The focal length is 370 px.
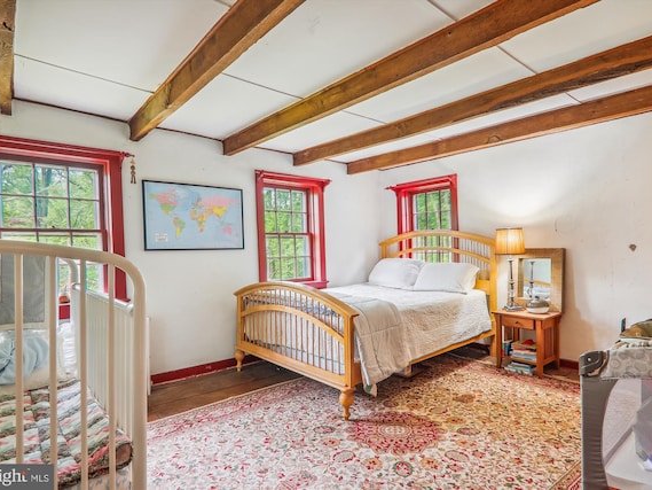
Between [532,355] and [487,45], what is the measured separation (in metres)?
2.67

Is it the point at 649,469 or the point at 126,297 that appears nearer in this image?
the point at 649,469

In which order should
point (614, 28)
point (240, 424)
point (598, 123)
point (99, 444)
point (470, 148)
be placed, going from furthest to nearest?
point (470, 148), point (598, 123), point (240, 424), point (614, 28), point (99, 444)

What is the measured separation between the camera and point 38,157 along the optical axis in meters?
2.84

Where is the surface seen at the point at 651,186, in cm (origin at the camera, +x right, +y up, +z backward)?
(257, 46, -281)

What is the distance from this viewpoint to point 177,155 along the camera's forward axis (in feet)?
11.2

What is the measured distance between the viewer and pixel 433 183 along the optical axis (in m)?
4.39

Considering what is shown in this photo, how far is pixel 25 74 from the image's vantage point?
229 centimetres

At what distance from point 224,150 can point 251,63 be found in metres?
1.62

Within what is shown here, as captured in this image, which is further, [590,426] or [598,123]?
[598,123]

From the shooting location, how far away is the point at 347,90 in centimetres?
234

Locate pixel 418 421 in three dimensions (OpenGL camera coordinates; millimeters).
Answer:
(615, -1162, -2415)

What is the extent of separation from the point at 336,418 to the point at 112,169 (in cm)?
259

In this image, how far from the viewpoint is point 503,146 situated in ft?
12.3

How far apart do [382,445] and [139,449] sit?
144cm

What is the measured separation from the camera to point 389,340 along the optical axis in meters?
2.72

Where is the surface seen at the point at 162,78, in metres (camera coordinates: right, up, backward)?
(-1.02, 1.04, -2.36)

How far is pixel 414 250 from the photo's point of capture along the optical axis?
457 cm

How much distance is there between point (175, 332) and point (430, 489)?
247 centimetres

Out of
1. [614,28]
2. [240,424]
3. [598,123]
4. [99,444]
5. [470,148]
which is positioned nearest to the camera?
[99,444]

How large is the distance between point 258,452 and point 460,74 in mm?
2579

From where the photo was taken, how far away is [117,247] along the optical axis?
10.00 ft

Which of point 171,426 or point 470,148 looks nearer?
point 171,426
